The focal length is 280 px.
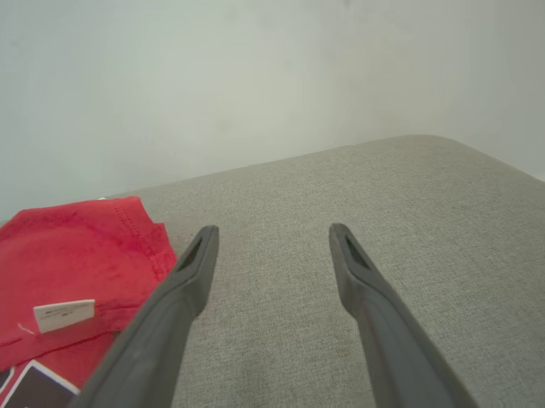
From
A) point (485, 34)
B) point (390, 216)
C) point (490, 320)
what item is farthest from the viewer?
point (485, 34)

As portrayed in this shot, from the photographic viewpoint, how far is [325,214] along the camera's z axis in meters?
0.280

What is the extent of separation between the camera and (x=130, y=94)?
1.676 ft

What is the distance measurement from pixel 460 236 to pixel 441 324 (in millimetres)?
93

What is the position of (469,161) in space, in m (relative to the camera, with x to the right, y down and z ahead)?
(0.254, -0.055, 0.347)

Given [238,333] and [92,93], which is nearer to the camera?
[238,333]

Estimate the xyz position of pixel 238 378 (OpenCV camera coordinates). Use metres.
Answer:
(-0.020, 0.104, 0.166)

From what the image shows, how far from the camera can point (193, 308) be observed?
85 mm

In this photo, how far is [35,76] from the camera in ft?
1.575

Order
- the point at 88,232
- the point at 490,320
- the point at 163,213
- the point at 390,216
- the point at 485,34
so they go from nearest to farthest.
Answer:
the point at 490,320 < the point at 88,232 < the point at 390,216 < the point at 163,213 < the point at 485,34

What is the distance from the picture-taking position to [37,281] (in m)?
0.183

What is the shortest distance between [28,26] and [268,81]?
1.332ft

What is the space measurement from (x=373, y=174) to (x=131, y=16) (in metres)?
0.464

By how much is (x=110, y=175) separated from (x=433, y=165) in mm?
585

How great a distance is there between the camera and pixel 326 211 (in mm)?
284

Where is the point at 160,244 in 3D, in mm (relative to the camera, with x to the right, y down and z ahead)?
(-81, 29, 205)

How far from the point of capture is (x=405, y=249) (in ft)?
0.735

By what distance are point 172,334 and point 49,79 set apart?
606 mm

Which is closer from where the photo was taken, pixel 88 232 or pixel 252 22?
pixel 88 232

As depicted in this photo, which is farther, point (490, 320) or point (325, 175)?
point (325, 175)

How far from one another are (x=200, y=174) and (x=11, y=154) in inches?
14.20

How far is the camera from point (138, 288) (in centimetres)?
18.5

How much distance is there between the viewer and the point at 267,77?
52.1 centimetres
